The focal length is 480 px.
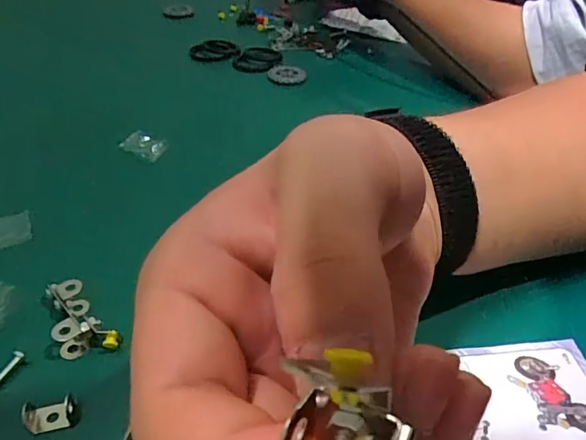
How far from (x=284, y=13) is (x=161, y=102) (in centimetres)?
22.3

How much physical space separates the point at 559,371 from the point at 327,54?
0.363m

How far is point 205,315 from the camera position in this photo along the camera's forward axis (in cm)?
10.5

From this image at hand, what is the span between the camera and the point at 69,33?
61.4 centimetres

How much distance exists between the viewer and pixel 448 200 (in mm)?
177

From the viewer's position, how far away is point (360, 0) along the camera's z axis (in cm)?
46.0

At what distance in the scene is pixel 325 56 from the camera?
47.2 cm

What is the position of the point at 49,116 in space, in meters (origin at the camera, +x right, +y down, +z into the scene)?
(-0.318, -0.136, 0.650)

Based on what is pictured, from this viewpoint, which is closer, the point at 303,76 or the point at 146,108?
the point at 303,76

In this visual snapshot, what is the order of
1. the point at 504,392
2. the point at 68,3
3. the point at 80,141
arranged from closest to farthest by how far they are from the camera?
the point at 504,392 → the point at 68,3 → the point at 80,141

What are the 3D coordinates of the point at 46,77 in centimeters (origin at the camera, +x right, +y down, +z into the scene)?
(-31.9, -18.5, 64.3)

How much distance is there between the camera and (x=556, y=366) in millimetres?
209

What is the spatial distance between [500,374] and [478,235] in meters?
0.066

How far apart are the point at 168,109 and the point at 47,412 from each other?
1.811 feet

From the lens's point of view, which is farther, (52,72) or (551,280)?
(52,72)

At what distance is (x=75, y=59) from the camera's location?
0.638 metres

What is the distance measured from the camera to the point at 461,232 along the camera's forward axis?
18.2cm

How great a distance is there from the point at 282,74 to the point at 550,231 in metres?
0.284

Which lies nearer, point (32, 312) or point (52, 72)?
point (32, 312)

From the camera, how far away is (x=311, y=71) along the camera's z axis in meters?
0.438

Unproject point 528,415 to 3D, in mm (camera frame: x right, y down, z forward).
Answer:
(97, 80, 192)

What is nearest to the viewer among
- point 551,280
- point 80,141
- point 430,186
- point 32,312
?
point 430,186

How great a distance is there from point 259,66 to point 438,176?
308 millimetres
